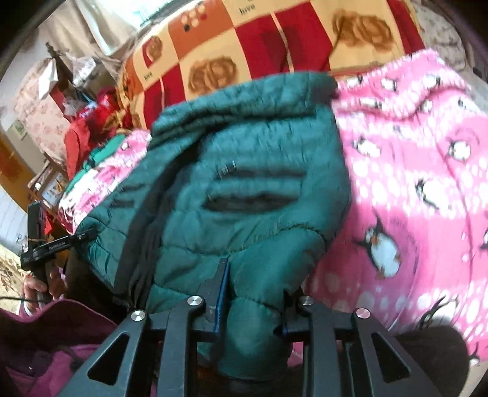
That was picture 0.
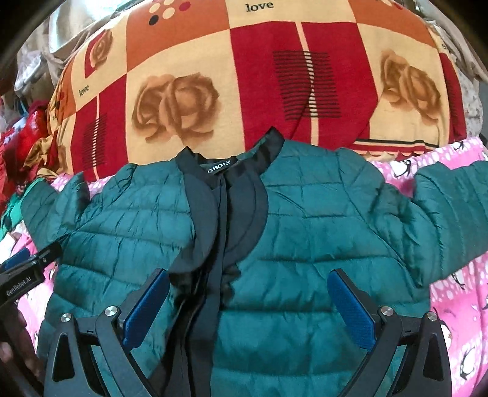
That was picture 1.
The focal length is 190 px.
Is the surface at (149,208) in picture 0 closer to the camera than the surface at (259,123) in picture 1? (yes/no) Yes
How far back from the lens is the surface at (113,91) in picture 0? 674 mm
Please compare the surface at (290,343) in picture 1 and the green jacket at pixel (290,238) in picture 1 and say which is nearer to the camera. The surface at (290,343) in picture 1
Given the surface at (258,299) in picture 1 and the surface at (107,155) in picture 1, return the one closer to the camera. The surface at (258,299) in picture 1
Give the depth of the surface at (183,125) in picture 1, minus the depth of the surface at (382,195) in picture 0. 148 mm
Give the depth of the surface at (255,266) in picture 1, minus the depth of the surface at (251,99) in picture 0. -146 mm
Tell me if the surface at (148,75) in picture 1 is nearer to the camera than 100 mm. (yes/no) No
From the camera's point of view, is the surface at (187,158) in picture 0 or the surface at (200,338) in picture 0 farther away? The surface at (187,158) in picture 0
